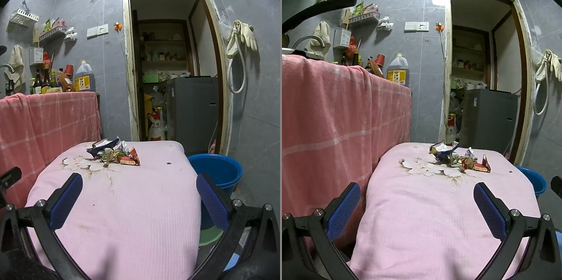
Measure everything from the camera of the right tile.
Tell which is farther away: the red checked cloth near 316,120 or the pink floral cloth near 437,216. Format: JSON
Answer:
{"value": "pink floral cloth"}
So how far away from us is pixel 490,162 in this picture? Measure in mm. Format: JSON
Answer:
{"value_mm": 413}
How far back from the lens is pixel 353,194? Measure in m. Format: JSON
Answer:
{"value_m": 0.088}
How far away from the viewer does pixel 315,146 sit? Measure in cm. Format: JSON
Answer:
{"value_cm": 13.6}
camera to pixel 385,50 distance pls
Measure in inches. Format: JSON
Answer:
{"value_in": 30.4}
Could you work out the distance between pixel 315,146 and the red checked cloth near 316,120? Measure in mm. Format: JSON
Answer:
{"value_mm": 36}
